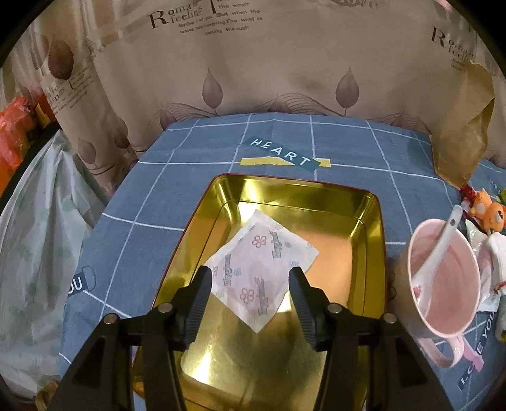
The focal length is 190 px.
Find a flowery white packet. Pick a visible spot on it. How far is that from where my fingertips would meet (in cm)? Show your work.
Where the fingertips would meet: pixel (249, 268), depth ≈ 13.1 cm
Flowery white packet: pixel (262, 272), depth ≈ 17.0 cm
Forward = object depth - fingertip depth = 17.0 - 13.1 = 3.9 cm
Right of the fingertips ≈ 1.2 cm
Down from the fingertips ≈ 1.4 cm
Distance = √(forward² + right² + down²) = √(3.9² + 1.2² + 1.4²) = 4.3 cm
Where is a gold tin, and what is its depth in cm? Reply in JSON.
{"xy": [375, 227], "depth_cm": 15.7}
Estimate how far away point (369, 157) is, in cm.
25.9
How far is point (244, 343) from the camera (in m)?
0.150
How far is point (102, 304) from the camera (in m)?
0.184
